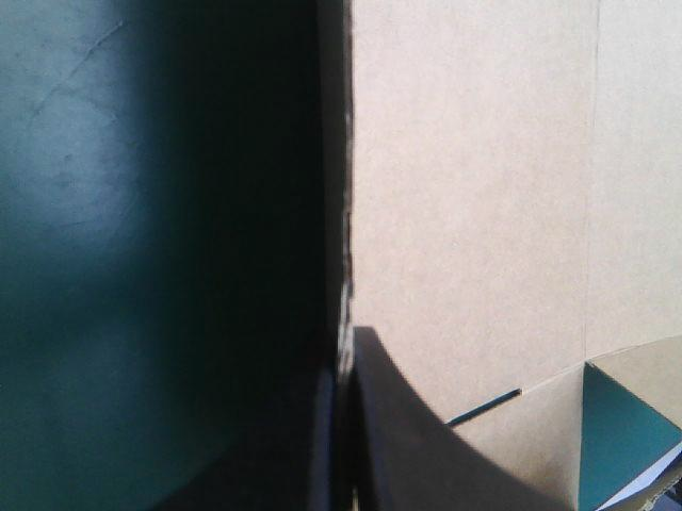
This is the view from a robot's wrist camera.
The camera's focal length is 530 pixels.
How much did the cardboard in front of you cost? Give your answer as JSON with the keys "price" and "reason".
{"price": null, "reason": "I can't tell what it cost from a photo."}

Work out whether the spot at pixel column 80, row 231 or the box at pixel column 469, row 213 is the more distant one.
the box at pixel column 469, row 213

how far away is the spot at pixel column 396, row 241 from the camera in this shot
8.9 in

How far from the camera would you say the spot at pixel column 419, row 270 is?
9.2 in

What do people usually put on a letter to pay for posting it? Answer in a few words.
A postage stamp.

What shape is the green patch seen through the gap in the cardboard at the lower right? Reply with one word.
Quadrilateral

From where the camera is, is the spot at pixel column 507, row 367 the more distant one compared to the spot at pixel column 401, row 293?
yes

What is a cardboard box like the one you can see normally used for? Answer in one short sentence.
It is normally used for storing or shipping things.

